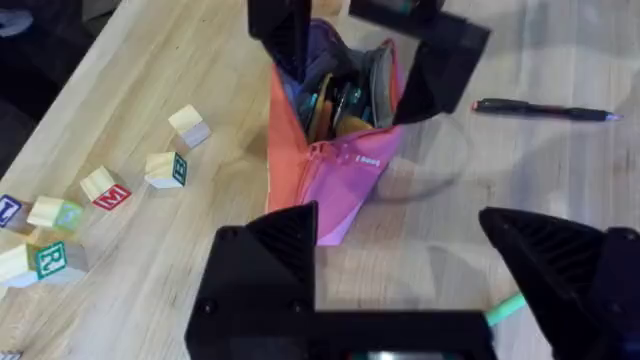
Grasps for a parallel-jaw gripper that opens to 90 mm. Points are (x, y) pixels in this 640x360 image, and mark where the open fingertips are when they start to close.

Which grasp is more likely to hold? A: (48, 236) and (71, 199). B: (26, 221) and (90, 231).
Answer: A

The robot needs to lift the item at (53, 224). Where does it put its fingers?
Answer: [[40, 232], [85, 205]]

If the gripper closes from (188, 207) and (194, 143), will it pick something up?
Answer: No

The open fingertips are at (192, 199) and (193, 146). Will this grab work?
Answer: No

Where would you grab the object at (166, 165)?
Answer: [[163, 208], [173, 145]]

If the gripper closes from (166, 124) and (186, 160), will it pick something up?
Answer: No

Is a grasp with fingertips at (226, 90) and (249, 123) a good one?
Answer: No

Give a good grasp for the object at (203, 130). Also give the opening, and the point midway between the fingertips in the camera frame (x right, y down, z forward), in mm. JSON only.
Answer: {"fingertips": [[175, 144], [212, 118]], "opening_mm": 51, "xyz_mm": [-140, -60, 415]}

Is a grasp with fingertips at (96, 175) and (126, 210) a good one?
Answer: Yes

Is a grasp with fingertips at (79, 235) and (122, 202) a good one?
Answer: No

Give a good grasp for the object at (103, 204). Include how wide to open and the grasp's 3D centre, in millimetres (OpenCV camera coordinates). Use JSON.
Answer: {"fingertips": [[90, 207], [132, 175]], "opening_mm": 53, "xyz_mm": [-222, 8, 394]}

